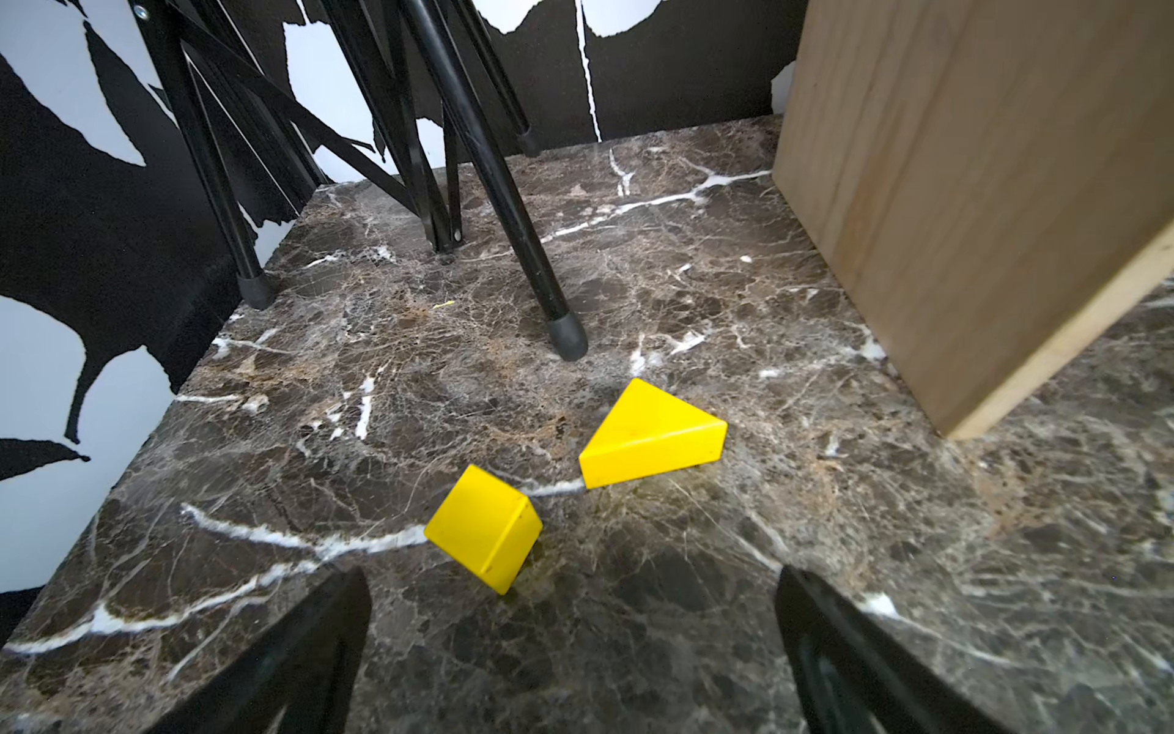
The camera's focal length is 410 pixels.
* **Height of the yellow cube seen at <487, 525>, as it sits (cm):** 3.1
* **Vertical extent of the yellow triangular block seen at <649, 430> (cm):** 2.9
